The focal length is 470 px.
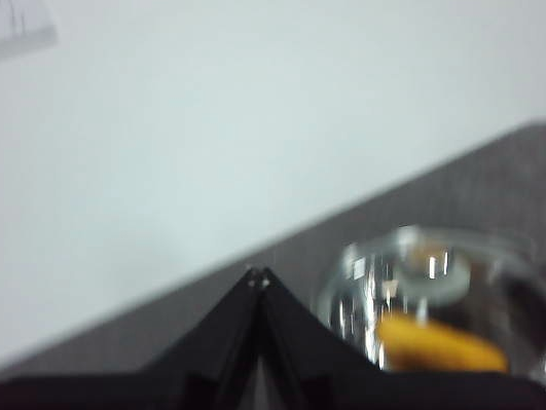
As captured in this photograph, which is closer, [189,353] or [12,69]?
[189,353]

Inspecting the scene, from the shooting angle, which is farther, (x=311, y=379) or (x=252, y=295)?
(x=252, y=295)

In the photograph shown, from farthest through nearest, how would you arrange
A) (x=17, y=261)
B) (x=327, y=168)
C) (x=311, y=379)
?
(x=327, y=168) → (x=17, y=261) → (x=311, y=379)

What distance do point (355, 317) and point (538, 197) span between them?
50.2cm

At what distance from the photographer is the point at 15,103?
609 mm

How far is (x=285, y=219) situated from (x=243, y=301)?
79.2 cm

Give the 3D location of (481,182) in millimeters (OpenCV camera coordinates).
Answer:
(406, -45, 926)

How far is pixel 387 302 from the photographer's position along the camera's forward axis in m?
0.543

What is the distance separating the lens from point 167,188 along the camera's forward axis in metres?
0.753

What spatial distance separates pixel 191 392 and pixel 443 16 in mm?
951

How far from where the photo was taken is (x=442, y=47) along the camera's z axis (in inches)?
35.06

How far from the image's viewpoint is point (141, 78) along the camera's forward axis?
2.208 ft

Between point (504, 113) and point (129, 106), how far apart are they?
79.0cm

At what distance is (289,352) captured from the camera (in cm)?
8.6

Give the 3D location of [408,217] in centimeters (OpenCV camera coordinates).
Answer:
(25.2, 2.3, 87.8)

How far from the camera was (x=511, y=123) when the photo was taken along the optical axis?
1.053 metres

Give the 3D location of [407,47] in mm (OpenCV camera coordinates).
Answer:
(247, -290, 861)

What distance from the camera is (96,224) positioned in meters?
0.719

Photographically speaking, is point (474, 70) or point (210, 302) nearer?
point (210, 302)

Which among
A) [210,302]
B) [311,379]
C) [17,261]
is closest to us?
[311,379]

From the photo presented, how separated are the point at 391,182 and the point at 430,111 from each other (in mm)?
160

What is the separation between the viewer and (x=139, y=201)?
73.9cm

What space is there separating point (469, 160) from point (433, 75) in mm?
226
